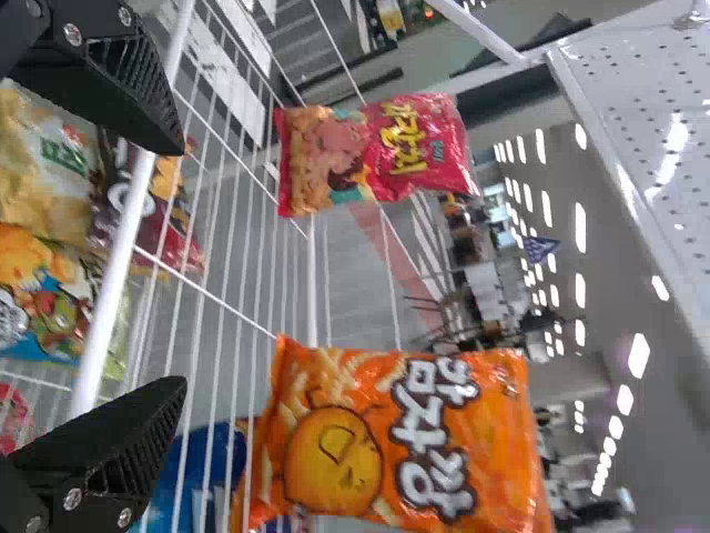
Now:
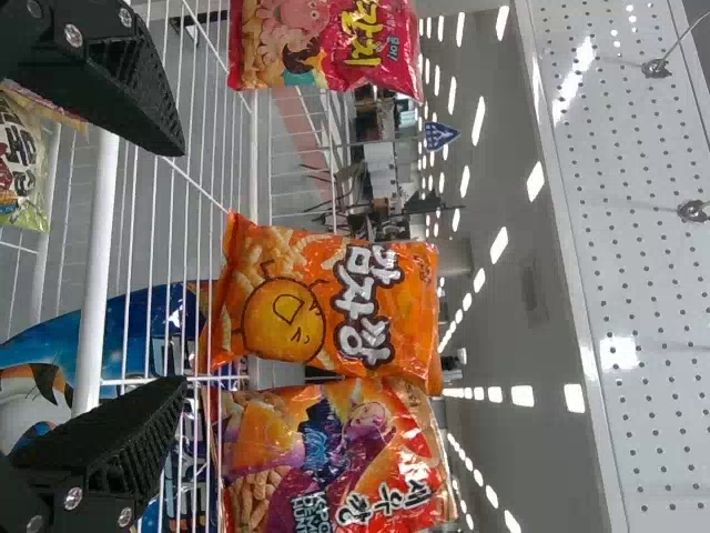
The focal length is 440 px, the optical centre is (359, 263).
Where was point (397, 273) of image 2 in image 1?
[471, 389]
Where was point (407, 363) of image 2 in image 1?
[497, 514]
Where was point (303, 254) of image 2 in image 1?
[354, 376]
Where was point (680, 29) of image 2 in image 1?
out of view
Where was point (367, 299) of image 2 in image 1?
[434, 425]
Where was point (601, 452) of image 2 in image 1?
out of view
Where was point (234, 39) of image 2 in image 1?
[283, 173]
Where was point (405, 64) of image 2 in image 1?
[453, 163]
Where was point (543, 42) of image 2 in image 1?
[604, 111]
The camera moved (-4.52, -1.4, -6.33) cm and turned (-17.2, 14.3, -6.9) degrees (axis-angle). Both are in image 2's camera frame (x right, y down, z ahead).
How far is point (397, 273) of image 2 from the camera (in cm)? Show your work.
Same point in image 1: (471, 389)
Lens distortion: small
Corrected for the turn = (471, 389) rotated by (17.2, -14.3, 6.9) degrees = (349, 257)
Parallax in x = 349 - 397 = -48 px
Pixels from centre = 349 - 359 = -10 px
Depth = (focal length * move right - pixels from centre * move ahead) / parallax = (440 * (-4.52) - (-10) * (-6.33)) / (-48) = (-1988.8 - 63.3) / (-48) = -2052.1 / (-48) = 42.8 cm
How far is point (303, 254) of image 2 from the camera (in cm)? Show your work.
Same point in image 1: (354, 376)
Lens distortion: small
Corrected for the turn = (354, 376) rotated by (17.2, -14.3, 6.9) degrees = (237, 235)
Parallax in x = 237 - 303 = -66 px
Pixels from centre = 237 - 359 = -122 px
Depth = (focal length * move right - pixels from centre * move ahead) / parallax = (440 * (-4.52) - (-122) * (-6.33)) / (-66) = (-1988.8 - 772.26) / (-66) = -2761.06 / (-66) = 41.8 cm
